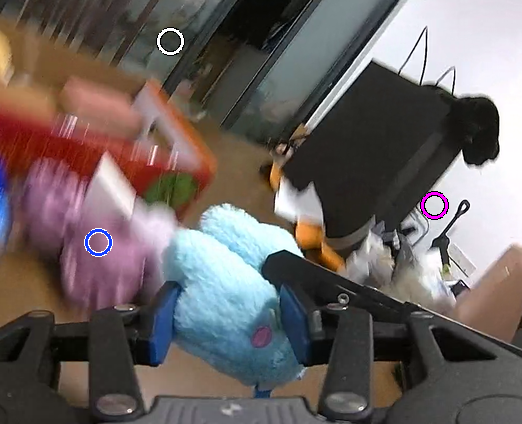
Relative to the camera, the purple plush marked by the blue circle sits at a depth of 24.5 centimeters.
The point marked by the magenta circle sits 259.6 centimeters from the camera.
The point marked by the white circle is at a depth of 210.4 centimeters.
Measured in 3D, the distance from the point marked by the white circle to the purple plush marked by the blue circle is 215.7 centimeters.
